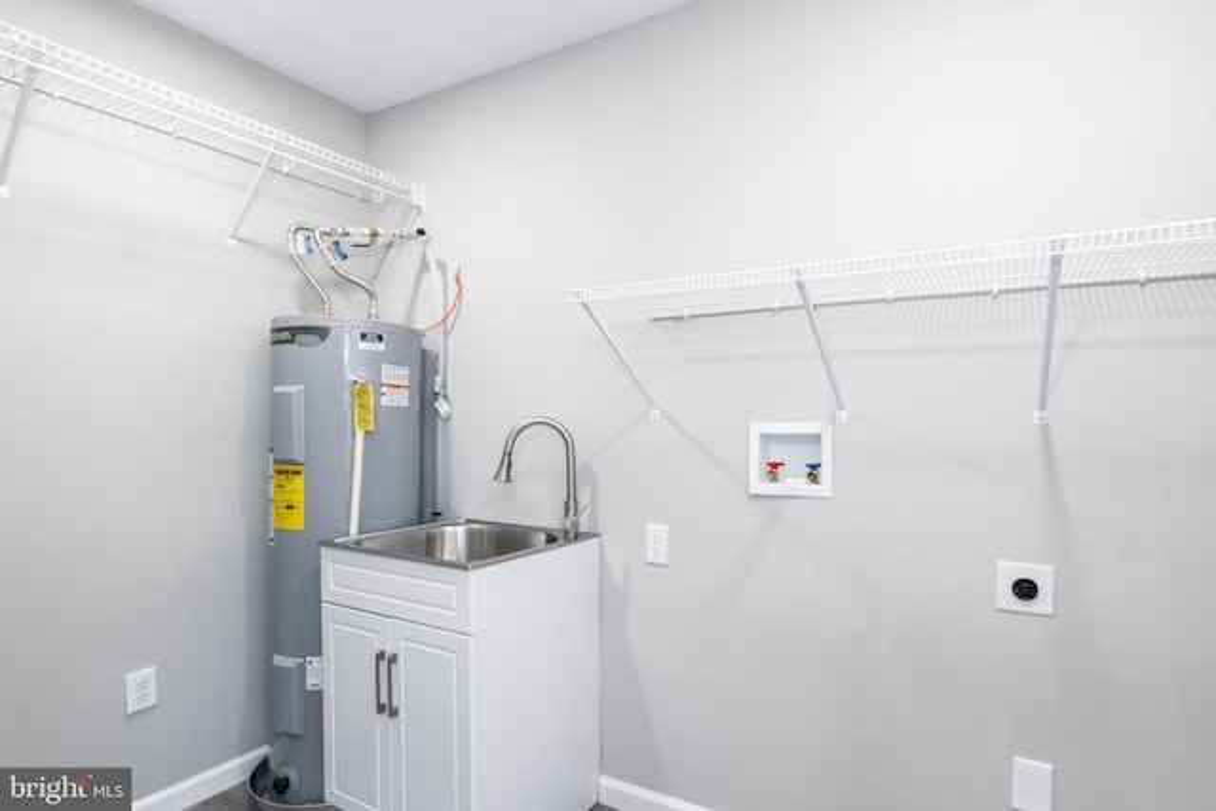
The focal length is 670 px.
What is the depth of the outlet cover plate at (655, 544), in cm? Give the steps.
Opposite edges: (657, 523), (656, 565)
Real span ≈ 13.1 cm
Apparent span = √((657 - 656)² + (565 - 523)²) = 42 px
Depth = focal length × real span / apparent span = 670 × 13.1 / 42 = 209.0 cm
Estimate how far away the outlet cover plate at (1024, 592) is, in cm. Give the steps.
Opposite edges: (994, 588), (1054, 588)
Real span ≈ 14.0 cm
Apparent span = 1054 - 994 = 60 px
Depth = focal length × real span / apparent span = 670 × 14.0 / 60 = 156.3 cm
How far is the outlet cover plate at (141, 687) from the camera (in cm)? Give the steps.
Opposite edges: (142, 668), (141, 712)
Real span ≈ 13.3 cm
Apparent span = √((142 - 141)² + (712 - 668)²) = 44 px
Depth = focal length × real span / apparent span = 670 × 13.3 / 44 = 202.5 cm
